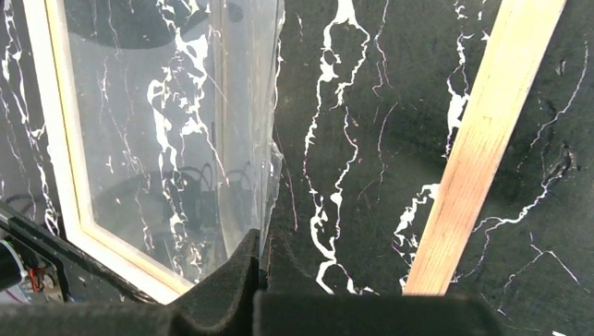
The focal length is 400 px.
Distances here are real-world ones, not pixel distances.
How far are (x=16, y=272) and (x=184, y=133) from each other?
399 mm

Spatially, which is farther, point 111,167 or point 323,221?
point 111,167

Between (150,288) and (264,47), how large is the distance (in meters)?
0.237

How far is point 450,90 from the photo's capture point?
0.178m

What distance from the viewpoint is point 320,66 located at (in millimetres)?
208

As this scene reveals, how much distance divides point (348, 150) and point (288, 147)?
0.038 metres

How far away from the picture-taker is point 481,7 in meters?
0.163

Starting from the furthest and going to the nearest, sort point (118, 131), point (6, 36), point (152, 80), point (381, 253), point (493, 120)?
point (6, 36) → point (118, 131) → point (152, 80) → point (381, 253) → point (493, 120)

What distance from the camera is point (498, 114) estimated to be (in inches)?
6.02

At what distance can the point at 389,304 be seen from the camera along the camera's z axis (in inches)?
1.31

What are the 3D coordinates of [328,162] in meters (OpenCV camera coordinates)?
(0.017, -0.003, 0.222)

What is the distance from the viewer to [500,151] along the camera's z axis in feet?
0.514

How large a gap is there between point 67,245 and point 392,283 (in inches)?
14.93

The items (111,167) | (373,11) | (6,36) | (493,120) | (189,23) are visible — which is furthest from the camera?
(6,36)

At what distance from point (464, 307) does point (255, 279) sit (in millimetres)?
66

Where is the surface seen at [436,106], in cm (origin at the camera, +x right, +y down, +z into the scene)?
(6.2, -2.7, 18.3)

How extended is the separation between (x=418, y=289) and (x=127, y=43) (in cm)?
24.4

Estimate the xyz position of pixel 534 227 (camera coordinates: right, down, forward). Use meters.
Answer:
(0.104, 0.026, 0.177)

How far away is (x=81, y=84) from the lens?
0.322 metres

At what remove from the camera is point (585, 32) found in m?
0.149

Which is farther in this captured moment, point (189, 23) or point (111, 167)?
point (111, 167)

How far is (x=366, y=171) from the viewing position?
212 millimetres

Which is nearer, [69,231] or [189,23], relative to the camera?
[189,23]
